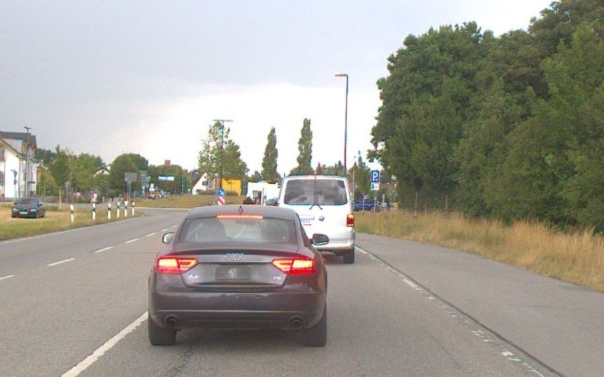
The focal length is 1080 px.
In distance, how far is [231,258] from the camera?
33.4ft

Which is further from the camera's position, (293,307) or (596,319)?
(596,319)

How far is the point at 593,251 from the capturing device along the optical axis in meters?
27.0

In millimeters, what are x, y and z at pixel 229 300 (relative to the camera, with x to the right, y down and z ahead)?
(-673, 1001, 10101)

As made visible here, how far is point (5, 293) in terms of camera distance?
1690cm

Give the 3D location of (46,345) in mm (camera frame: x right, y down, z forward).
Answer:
(-2645, 1547, 11197)

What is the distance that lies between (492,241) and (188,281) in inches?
1055

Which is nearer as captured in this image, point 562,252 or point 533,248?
point 562,252

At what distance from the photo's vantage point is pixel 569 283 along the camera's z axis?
21.8m

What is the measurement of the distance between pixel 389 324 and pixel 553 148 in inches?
1107

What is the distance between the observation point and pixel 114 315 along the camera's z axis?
14.0m

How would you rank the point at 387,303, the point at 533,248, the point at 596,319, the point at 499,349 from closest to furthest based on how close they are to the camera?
the point at 499,349, the point at 596,319, the point at 387,303, the point at 533,248

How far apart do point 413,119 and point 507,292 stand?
47788mm

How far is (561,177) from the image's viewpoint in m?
38.0

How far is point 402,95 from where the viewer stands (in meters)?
78.7

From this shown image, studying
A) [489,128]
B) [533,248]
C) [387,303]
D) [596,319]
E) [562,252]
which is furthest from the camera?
[489,128]

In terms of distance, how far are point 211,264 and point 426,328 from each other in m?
3.48

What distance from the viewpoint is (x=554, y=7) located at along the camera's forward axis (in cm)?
5989

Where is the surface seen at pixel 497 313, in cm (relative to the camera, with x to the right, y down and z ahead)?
(268, 163, 1476)

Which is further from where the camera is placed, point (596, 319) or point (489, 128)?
point (489, 128)

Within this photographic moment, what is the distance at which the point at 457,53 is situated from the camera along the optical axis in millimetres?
79571

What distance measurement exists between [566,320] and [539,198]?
25.3 metres

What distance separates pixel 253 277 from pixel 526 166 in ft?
101
